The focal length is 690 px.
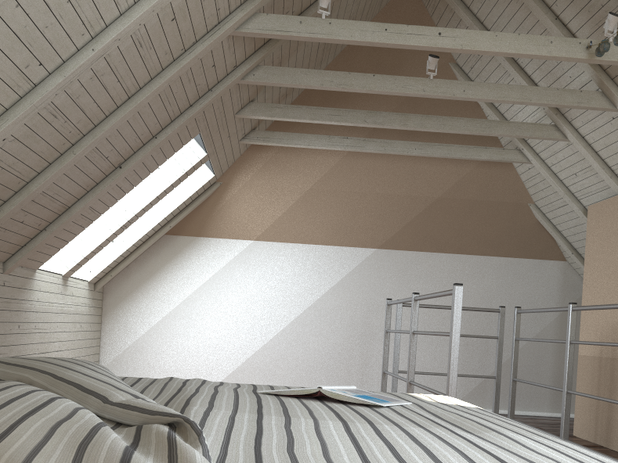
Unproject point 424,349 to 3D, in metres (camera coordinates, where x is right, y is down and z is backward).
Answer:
(0.95, 0.97, -5.60)

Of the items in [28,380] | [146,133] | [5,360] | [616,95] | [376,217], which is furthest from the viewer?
[376,217]

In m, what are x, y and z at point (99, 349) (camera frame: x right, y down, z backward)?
(-1.69, 0.94, -5.44)

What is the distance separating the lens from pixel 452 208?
18.1 ft

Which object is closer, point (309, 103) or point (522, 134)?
point (522, 134)

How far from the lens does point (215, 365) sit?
5490mm

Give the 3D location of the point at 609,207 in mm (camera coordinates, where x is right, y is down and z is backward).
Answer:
(1880, -142, -4411)

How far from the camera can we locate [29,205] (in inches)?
122

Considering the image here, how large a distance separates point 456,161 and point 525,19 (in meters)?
1.47

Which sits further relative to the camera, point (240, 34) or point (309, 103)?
point (309, 103)

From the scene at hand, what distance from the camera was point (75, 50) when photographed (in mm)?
2368

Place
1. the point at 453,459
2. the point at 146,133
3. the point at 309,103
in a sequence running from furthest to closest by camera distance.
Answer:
the point at 309,103 → the point at 146,133 → the point at 453,459

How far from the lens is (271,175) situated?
5.37m

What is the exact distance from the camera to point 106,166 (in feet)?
11.3

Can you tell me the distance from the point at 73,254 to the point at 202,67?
69.5 inches

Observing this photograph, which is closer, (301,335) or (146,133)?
(146,133)

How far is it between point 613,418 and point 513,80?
2.18 meters

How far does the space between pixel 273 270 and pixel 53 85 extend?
340cm

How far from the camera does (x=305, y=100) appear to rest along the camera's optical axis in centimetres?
510

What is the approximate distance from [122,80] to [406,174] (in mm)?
2970

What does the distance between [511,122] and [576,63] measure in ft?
1.86

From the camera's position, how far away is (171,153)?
13.2ft

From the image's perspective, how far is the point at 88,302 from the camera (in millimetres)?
5080
